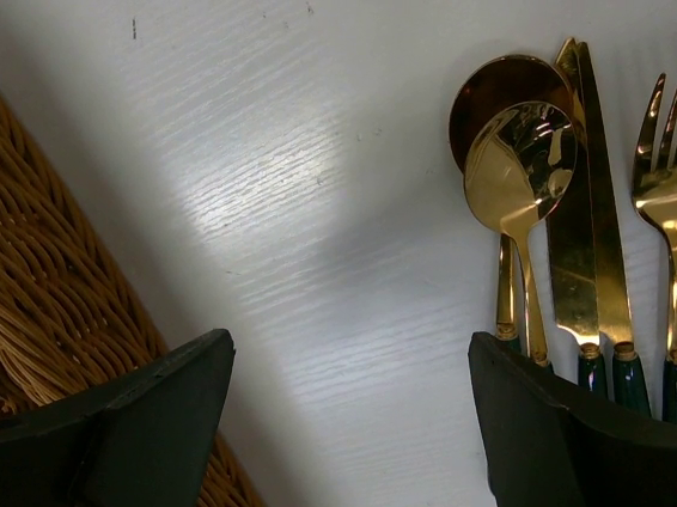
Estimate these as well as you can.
### Q: how far are the fingertips from the fork at (674,201)? (Unit: cm)
12.1

